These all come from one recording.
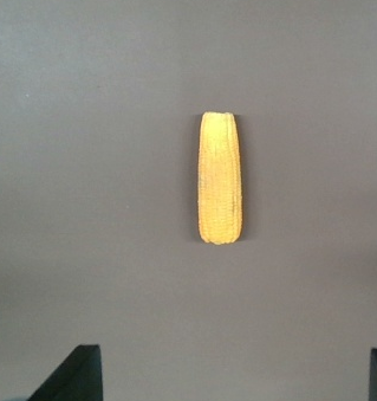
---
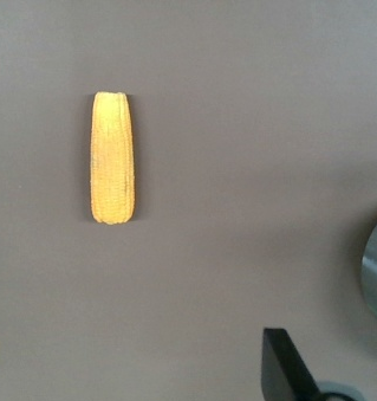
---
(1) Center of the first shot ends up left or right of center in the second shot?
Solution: Left.
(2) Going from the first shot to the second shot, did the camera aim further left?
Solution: No.
